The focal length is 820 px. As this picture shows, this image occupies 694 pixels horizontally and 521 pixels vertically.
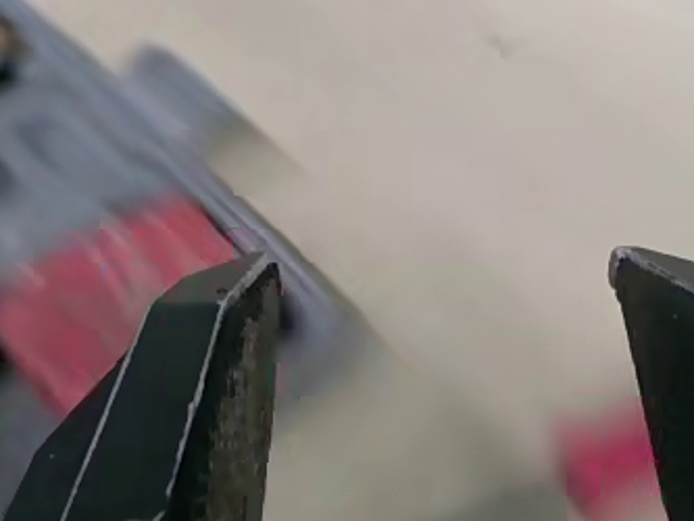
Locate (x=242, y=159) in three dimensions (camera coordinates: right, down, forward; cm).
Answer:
(-3.2, -3.1, 25.0)

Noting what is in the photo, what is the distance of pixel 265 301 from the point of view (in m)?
0.098

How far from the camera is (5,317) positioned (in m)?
0.190

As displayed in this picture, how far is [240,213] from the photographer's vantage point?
229 millimetres

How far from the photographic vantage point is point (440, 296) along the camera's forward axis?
0.728 ft

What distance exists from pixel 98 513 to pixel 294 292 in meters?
0.150

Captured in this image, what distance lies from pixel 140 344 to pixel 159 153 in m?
0.168

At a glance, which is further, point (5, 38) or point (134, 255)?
point (5, 38)

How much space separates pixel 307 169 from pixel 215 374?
188 mm

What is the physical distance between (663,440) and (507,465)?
0.337ft

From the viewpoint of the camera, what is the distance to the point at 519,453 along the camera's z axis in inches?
7.43

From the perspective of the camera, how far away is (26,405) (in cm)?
18.4

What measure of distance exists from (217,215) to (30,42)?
10.2cm

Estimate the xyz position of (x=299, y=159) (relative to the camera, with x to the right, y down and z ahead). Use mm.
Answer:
(-15, -32, 257)

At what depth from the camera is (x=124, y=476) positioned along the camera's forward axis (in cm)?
6.2

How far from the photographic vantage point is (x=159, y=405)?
0.218ft

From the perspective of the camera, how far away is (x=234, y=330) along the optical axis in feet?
0.250

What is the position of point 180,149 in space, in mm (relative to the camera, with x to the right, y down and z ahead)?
(-48, -32, 234)

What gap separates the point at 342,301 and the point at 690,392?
0.471 ft

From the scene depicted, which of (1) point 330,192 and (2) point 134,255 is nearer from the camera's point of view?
(2) point 134,255
